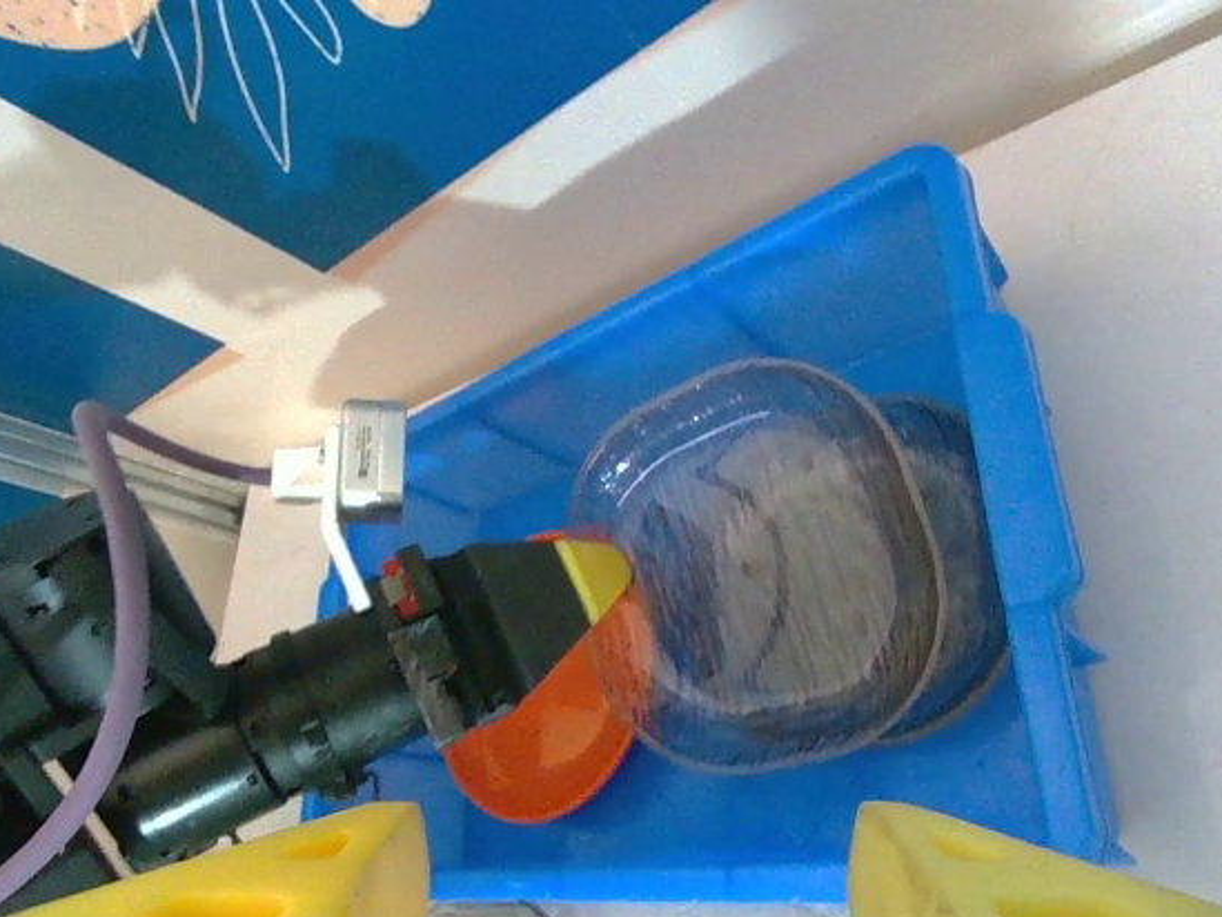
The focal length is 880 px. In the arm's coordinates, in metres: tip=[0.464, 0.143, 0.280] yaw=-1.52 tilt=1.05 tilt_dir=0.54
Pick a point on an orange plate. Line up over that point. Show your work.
Orange plate: pixel (530, 766)
Spot straight below the gripper: (1157, 888)
Offset right in the image ~ -0.268 m
Offset up in the image ~ 0.061 m
Image right, in the arm's axes = (cos(yaw), sin(yaw)) = (cos(-1.52), sin(-1.52)) = (0.051, -0.999)
Image up, in the arm's axes = (-sin(yaw), cos(yaw)) = (0.999, 0.051)
Move = offset right * image right + offset up * image up = -0.268 * (0.051, -0.999) + 0.061 * (0.999, 0.051) = (0.047, 0.271) m
Target = tip + move = (0.464, 0.143) + (0.047, 0.271) = (0.511, 0.414) m
Distance to move = sqrt(0.047**2 + 0.271**2) = 0.275 m
Already lined up (within 0.02 m)? 0.275 >= 0.02, so no
